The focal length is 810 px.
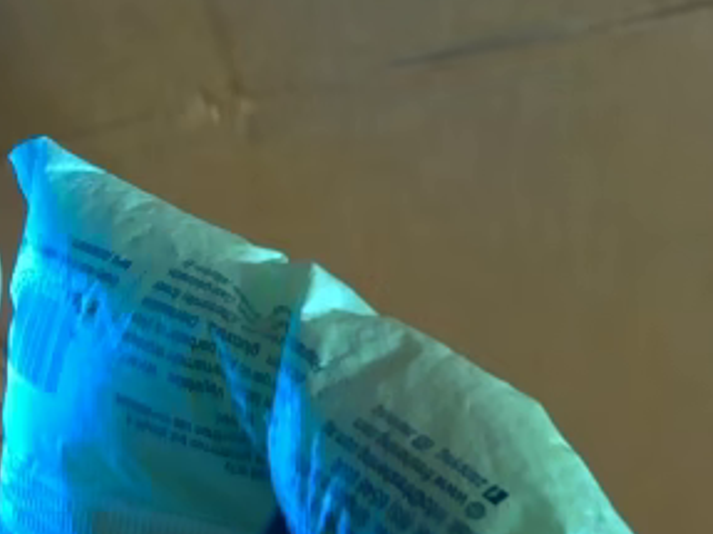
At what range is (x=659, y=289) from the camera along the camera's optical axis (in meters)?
0.250

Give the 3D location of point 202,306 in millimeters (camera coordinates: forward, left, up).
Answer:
(95, 18, -5)

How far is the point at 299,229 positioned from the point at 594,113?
0.318ft

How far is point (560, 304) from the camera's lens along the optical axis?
10.29 inches

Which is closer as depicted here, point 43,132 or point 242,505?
point 242,505

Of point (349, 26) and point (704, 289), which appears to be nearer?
point (349, 26)

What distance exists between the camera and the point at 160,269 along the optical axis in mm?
98

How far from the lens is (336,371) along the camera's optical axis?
0.082 m

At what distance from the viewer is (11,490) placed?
0.377ft

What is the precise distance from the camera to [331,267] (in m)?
0.264

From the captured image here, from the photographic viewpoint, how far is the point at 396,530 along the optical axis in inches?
2.81

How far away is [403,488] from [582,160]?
0.534 ft

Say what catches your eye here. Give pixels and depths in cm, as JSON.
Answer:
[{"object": "teal packet", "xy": [294, 468], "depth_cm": 8.0}]

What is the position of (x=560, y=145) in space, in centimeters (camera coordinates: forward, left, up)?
(21.5, -5.5, 3.3)

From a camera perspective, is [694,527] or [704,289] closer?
[704,289]

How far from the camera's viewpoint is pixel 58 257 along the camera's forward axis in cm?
10.4

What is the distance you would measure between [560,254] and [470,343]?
0.178 feet

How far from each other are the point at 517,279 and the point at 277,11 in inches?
4.47
